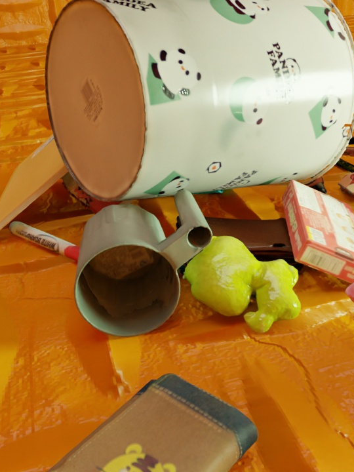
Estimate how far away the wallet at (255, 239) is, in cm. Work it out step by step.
Edge pixels: (205, 217), (301, 267)
Actual size ≈ 10.8 cm
Size in pixels = √((301 - 205)² + (267 - 217)²) = 108 px
Focal length ≈ 600 px
Depth = focal length × actual size / size in pixels = 600 × 10.8 / 108 = 60.0 cm
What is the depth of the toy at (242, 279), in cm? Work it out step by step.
Edge pixels: (193, 258), (300, 312)
Actual size ≈ 10.2 cm
Size in pixels = √((300 - 193)² + (312 - 258)²) = 120 px
Depth = focal length × actual size / size in pixels = 600 × 10.2 / 120 = 51.0 cm
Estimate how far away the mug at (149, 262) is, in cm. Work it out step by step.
Edge pixels: (127, 203), (127, 337)
Actual size ≈ 11.5 cm
Size in pixels = 337 - 203 = 134 px
Depth = focal length × actual size / size in pixels = 600 × 11.5 / 134 = 51.5 cm
